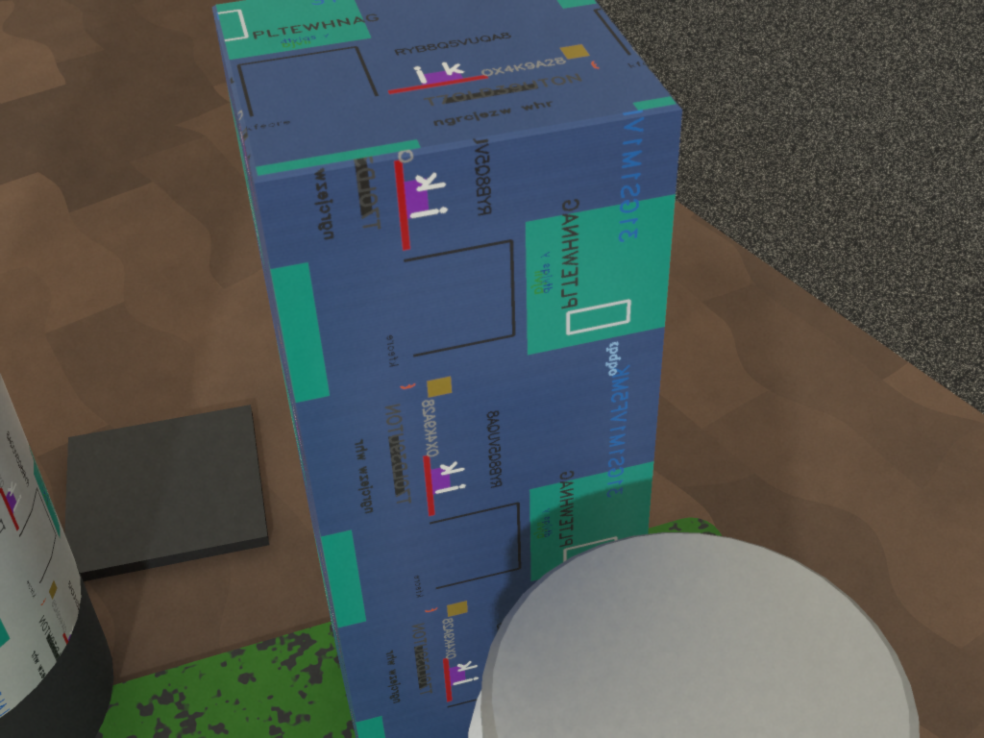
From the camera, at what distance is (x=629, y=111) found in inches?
8.03

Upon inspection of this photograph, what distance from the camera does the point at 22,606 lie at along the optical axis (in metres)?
0.31

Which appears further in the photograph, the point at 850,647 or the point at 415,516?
the point at 415,516

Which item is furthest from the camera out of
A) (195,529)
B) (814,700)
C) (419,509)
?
(195,529)

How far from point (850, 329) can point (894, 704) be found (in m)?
0.30

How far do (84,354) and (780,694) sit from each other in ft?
1.19

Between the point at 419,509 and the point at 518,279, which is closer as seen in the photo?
the point at 518,279

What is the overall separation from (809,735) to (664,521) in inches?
8.52

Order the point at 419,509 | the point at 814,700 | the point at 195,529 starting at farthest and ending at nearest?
the point at 195,529 > the point at 419,509 > the point at 814,700

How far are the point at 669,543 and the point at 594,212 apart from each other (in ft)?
0.22

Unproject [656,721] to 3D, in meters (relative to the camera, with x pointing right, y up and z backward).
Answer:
(0.028, -0.059, -0.206)

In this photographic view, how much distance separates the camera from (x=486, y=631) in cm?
28.4

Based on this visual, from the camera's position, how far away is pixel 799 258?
5.902ft

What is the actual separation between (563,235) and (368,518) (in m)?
0.07

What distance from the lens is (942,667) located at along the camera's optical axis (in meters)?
0.37

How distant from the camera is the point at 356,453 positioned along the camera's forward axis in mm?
236

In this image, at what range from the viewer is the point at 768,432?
44.9 cm

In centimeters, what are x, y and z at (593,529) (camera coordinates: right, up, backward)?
(2.2, -3.6, -27.1)

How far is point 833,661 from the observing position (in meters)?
0.21

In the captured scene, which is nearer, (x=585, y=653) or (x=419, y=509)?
(x=585, y=653)

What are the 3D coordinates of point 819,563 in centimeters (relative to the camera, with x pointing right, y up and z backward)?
(10.8, -6.4, -40.3)

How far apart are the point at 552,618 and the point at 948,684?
0.651 ft

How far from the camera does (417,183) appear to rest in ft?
0.66
